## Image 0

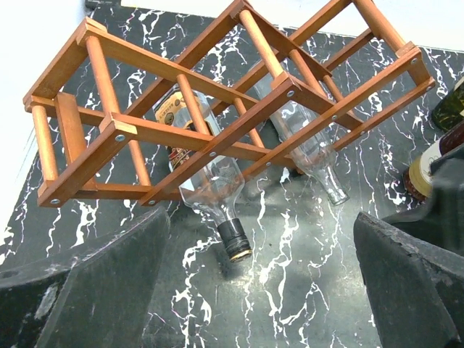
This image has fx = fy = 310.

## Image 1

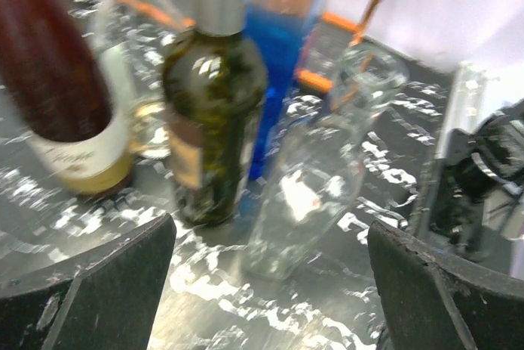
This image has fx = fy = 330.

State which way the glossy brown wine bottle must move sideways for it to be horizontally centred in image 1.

right

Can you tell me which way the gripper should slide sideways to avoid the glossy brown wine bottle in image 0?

left

